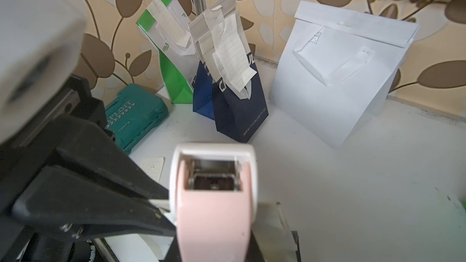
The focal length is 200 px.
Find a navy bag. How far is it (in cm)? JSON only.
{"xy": [238, 116], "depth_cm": 47.2}
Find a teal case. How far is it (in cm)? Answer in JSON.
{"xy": [138, 110], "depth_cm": 60.5}
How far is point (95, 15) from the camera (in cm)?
53.9
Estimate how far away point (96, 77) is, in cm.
60.2
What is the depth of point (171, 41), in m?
0.541
